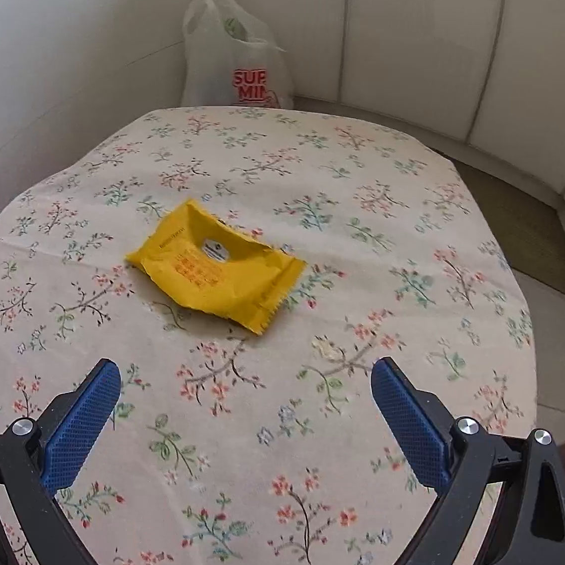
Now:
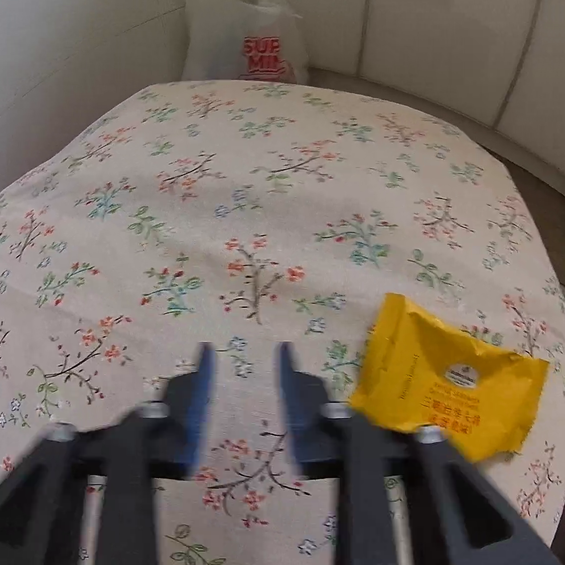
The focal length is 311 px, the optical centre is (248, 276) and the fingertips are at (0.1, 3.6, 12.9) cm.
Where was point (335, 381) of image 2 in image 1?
[286, 303]
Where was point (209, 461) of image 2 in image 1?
[187, 360]
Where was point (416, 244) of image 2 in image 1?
[355, 214]
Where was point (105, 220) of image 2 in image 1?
[119, 205]
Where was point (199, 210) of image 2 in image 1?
[190, 197]
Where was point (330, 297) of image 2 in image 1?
[281, 247]
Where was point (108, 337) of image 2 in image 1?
[118, 279]
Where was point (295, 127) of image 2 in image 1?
[266, 139]
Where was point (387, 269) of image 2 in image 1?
[328, 230]
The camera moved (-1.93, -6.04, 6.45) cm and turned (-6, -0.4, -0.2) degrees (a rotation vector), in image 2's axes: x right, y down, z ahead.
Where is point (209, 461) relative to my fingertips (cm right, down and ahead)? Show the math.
Match in image 1: (187, 360)
Lens distortion: too large to triangulate
Depth by eye ≈ 13.7 cm
Right of the camera ≈ -1.9 cm
Down from the camera ≈ 9.4 cm
From the fingertips = (right, down, depth) - fingertips = (-1.9, 9.4, 13.7) - (0.1, 3.6, 12.9) = (-2.0, 5.8, 0.8) cm
Between the fingers? no
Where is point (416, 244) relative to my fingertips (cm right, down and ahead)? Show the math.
Match in image 1: (355, 214)
Lens distortion: large, but it mostly cancels out here
Without the rotation = (355, 214) rotated by (6, 0.4, 0.2) degrees = (361, 179)
Disparity in y = 179 - 244 = -65 px
Pixels from centre = 179 - 276 = -97 px
Depth = (focal length × move down - pixels from centre × move ahead) / disparity = (311 × (-6.04) - (-97) × 6.45) / (-65) = (-1878.44 - (-625.65)) / (-65) = -1252.79 / (-65) = 19.3 cm
Right of the camera ≈ 11.8 cm
Down from the camera ≈ -2.2 cm
From the fingertips = (right, down, depth) - fingertips = (11.8, -2.2, 19.3) - (0.1, 3.6, 12.9) = (11.7, -5.8, 6.4) cm
Between the fingers? no
